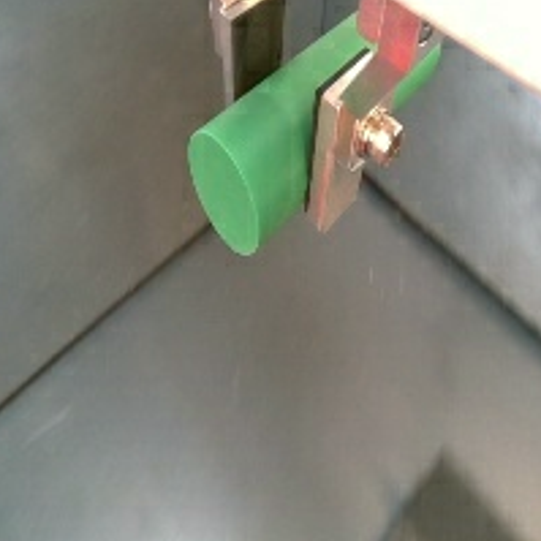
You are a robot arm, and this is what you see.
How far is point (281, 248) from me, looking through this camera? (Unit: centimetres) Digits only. 34.1
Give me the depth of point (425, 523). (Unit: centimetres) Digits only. 24.8
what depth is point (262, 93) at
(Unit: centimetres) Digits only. 13.8
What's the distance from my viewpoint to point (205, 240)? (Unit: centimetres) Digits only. 34.1
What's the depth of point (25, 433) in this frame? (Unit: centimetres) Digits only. 27.2
